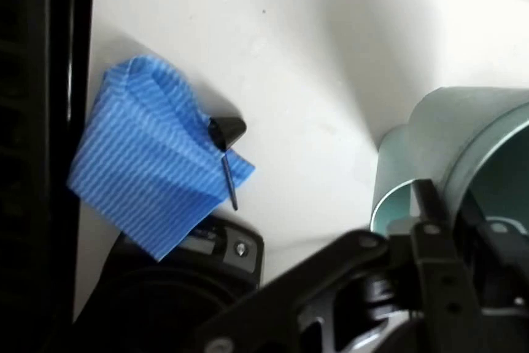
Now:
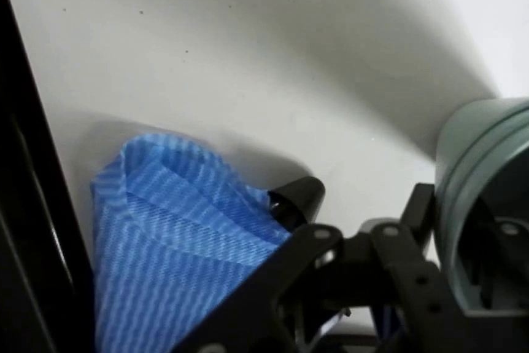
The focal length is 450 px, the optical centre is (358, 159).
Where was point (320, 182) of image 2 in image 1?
[244, 124]
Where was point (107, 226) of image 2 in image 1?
[105, 99]
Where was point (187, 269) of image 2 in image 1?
[144, 143]
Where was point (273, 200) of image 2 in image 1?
[211, 123]
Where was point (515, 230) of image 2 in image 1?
on the gripper
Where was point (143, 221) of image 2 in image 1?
[128, 105]
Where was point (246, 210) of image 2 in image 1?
[193, 123]
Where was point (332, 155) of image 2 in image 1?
[258, 111]
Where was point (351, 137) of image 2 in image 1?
[273, 105]
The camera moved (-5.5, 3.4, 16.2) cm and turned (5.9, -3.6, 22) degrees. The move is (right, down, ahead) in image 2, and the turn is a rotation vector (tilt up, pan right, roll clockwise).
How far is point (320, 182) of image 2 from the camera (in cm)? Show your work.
Match in image 1: (244, 124)
Lens distortion: small
Corrected for the turn = (244, 124) rotated by (-5.9, 3.6, -22) degrees = (277, 209)
Disparity in x = 277 - 320 = -43 px
Pixels from centre = 277 - 358 = -81 px
Depth = (focal length * move right - pixels from centre * move ahead) / disparity = (450 * (-5.5) - (-81) * 16.2) / (-43) = (-2475 - (-1312.2)) / (-43) = -1162.8 / (-43) = 27.0 cm
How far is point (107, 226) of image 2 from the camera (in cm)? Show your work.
Match in image 1: (105, 99)
Lens distortion: small
Corrected for the turn = (105, 99) rotated by (-5.9, 3.6, -22) degrees = (145, 236)
Disparity in x = 145 - 107 = 38 px
Pixels from centre = 145 - 358 = -213 px
Depth = (focal length * move right - pixels from centre * move ahead) / disparity = (450 * (-5.5) - (-213) * 16.2) / 38 = (-2475 - (-3450.6)) / 38 = 975.6 / 38 = 25.7 cm
